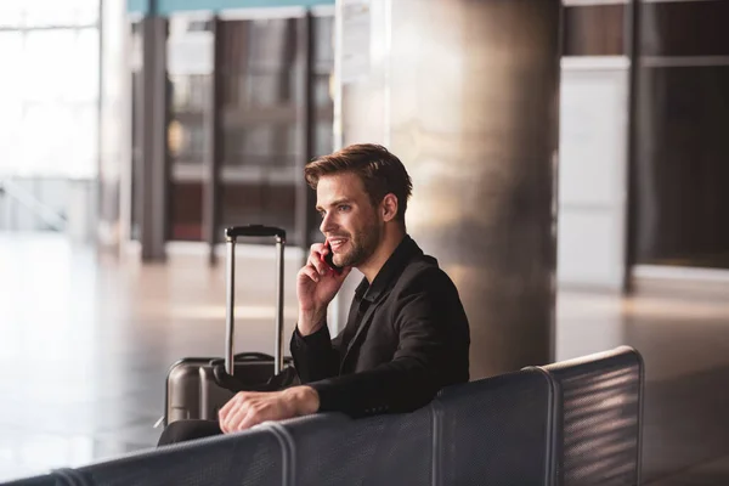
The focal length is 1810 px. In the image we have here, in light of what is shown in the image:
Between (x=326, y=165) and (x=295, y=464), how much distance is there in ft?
4.29

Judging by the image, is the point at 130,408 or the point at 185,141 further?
the point at 185,141

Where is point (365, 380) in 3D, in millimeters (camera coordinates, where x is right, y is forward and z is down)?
(2, 5210, 397)

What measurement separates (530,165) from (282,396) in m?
5.54

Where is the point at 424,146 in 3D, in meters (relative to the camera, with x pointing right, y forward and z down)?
(0.35, 10.41, -0.55)

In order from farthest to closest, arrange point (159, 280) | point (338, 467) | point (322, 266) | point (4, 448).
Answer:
1. point (159, 280)
2. point (4, 448)
3. point (322, 266)
4. point (338, 467)

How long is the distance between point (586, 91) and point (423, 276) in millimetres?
21247

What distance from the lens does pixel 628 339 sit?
17.5 m

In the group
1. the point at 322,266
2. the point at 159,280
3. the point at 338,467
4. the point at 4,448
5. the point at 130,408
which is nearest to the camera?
the point at 338,467

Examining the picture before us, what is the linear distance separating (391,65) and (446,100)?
402 millimetres

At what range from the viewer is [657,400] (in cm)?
1292

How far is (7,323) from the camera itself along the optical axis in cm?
1877

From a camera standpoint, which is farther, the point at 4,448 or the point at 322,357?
the point at 4,448

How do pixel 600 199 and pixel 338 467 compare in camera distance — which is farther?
pixel 600 199

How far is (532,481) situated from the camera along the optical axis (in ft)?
20.9

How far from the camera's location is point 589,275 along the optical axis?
26185mm

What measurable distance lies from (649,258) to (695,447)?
18.1 metres

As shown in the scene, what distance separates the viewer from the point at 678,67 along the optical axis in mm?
28612

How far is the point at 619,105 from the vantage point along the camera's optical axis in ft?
86.7

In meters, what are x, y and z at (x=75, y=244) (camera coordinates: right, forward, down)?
(-5.75, 36.13, 0.04)

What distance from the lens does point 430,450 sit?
5572 mm

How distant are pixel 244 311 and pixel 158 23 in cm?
1334

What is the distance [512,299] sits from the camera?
10437 mm
